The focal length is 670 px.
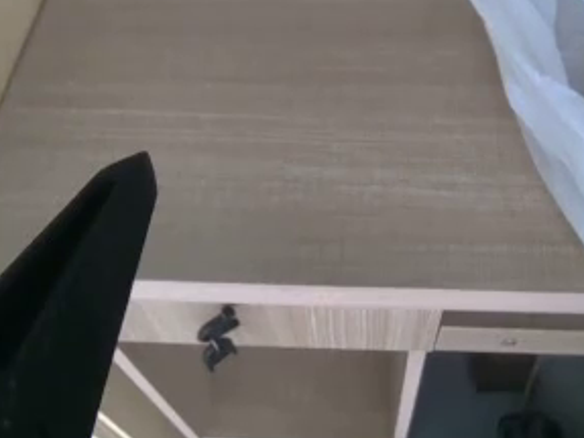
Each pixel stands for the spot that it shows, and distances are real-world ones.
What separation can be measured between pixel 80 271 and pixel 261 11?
1.440ft

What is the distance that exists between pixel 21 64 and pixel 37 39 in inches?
0.98

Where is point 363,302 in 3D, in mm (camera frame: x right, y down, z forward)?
(43, 51, 398)

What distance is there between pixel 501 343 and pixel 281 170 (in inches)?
7.94

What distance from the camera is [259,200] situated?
1.361 feet

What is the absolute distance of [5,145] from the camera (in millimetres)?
449

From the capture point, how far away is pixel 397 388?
28.78 inches

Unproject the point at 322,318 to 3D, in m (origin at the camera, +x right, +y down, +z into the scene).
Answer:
(0.021, 0.066, 0.440)

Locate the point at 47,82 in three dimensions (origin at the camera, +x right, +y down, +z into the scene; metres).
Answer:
(-0.172, -0.096, 0.476)

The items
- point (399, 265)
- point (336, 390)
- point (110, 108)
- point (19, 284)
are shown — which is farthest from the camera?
point (336, 390)

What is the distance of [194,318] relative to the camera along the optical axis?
444 mm

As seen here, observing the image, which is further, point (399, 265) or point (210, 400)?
point (210, 400)

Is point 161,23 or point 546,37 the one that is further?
point 161,23

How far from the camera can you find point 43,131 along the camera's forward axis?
17.86 inches

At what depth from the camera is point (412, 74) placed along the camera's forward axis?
0.461 meters

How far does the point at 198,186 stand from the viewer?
0.423 m

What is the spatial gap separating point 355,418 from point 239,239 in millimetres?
566

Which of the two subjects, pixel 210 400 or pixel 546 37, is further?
pixel 210 400

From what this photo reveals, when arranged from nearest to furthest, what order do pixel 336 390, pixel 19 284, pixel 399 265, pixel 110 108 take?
pixel 19 284, pixel 399 265, pixel 110 108, pixel 336 390

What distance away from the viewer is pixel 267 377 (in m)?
0.929

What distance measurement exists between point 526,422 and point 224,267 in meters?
0.738

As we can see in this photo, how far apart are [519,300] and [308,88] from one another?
202mm

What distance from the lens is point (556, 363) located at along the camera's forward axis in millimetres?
1014
